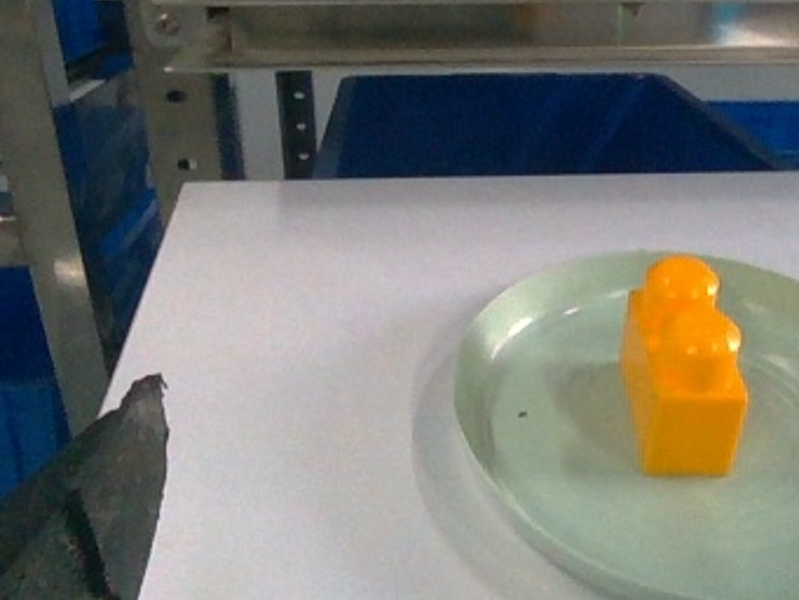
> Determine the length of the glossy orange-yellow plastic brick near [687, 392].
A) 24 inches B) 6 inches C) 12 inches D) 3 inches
D
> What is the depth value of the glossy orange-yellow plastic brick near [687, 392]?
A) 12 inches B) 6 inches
A
